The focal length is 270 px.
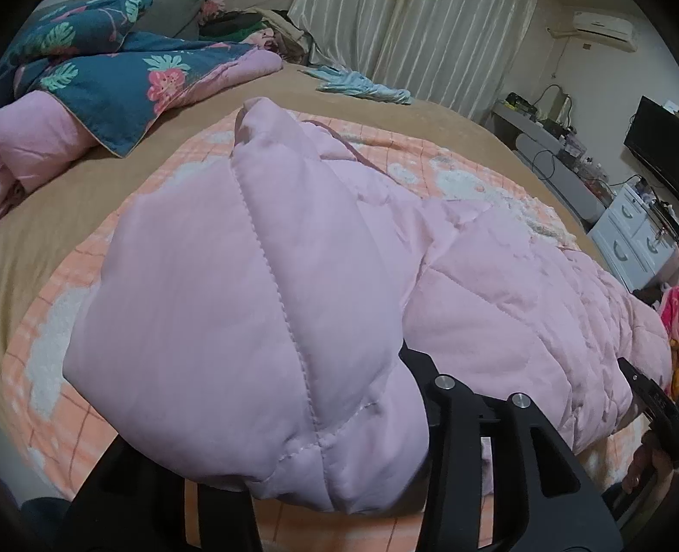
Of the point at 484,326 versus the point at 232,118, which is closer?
the point at 484,326

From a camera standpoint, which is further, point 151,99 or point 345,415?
point 151,99

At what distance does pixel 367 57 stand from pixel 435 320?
2.724 meters

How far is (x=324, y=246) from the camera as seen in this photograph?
0.206 ft

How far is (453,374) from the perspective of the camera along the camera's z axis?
3.99 inches

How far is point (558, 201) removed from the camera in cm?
78.9

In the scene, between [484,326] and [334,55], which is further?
[334,55]

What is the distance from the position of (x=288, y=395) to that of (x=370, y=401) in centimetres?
2.3

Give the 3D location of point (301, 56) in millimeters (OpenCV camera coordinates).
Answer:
(-318, -1861, 1667)

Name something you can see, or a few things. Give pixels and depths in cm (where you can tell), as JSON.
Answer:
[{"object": "puffy jacket sleeve", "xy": [235, 322], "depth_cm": 5.0}, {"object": "orange checked blanket", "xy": [50, 361]}, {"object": "teal floral quilt", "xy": [110, 77]}]

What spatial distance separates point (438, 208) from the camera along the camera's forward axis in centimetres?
19.3

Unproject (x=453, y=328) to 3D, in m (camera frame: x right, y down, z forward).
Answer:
(0.054, 0.025, 0.116)

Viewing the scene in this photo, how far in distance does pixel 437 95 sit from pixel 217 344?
9.601ft

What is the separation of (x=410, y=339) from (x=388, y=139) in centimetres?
56.7

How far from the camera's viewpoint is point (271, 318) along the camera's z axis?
5.3cm

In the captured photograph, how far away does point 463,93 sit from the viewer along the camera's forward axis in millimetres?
2017

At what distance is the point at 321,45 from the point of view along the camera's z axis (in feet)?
5.880

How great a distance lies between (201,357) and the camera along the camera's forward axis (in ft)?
0.151
